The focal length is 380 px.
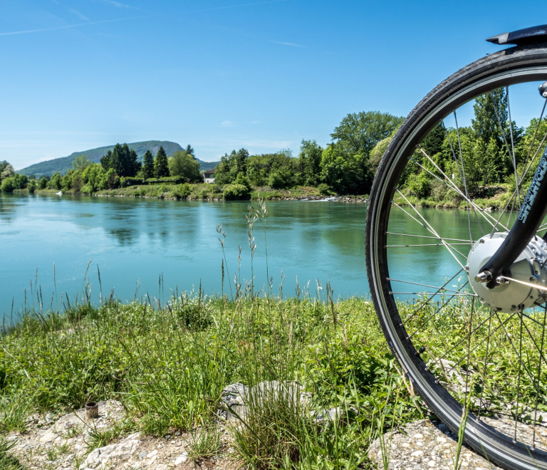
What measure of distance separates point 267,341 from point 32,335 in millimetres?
3516

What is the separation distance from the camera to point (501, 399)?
167 centimetres

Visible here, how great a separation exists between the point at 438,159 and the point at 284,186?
52.6 metres

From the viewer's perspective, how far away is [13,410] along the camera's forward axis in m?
2.21

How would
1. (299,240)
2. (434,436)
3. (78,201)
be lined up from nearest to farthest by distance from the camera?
(434,436) < (299,240) < (78,201)

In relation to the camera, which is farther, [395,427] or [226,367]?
[226,367]

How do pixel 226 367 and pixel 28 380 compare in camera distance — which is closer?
pixel 226 367

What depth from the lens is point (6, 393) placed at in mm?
2553

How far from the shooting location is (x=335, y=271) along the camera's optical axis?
10.7 metres

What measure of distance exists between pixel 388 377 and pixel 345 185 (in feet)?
157

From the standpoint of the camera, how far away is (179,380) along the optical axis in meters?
1.83

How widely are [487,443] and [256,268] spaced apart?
9965 mm

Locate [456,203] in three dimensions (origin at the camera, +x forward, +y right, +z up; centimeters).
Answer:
(2578, 1254, 218)

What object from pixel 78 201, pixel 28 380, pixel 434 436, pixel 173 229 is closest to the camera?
pixel 434 436

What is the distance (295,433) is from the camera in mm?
1395

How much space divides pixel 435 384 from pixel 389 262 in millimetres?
10317

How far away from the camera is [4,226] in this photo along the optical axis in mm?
20703

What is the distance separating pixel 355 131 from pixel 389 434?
73.4m

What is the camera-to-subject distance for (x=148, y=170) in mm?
71625

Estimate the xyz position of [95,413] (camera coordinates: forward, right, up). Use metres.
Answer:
(2.12, -1.00, -1.01)

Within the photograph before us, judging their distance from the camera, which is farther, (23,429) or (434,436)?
(23,429)

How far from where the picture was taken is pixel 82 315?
6152mm

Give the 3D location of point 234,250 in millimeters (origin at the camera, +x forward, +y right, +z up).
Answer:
(13789, -1425, -562)
